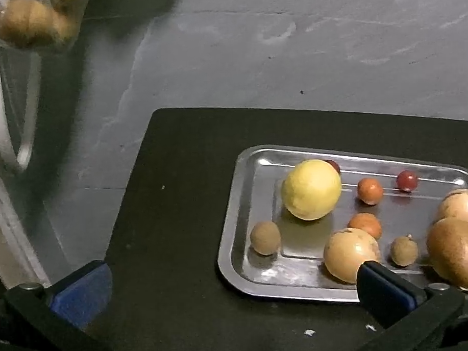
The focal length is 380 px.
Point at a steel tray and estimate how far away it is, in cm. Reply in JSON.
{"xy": [293, 273], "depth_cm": 31.2}
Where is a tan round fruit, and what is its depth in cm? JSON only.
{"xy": [454, 250], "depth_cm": 27.7}
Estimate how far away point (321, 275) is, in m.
0.31
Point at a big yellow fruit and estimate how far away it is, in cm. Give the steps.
Location: (310, 190)
Opposite edges: (289, 212), (334, 167)
Span in pixels = √((334 − 289)² + (212 − 167)²) = 64 px
Real span ≈ 5.7 cm
Depth = focal length × real span / span in pixels = 380 × 5.7 / 64 = 33.8 cm
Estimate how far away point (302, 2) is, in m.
0.44
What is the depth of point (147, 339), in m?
0.26
